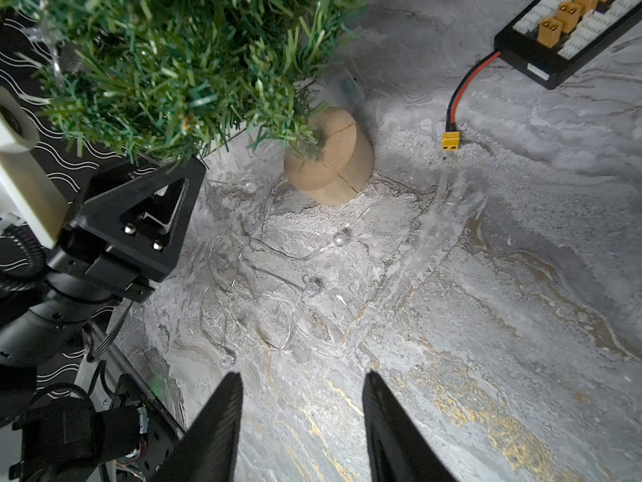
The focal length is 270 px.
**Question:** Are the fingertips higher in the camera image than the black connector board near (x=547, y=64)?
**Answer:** No.

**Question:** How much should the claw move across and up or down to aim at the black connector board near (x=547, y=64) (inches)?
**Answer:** Right 7.8 in and up 4.2 in.

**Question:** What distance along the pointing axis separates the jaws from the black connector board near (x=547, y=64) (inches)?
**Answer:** Approximately 7.8 in.

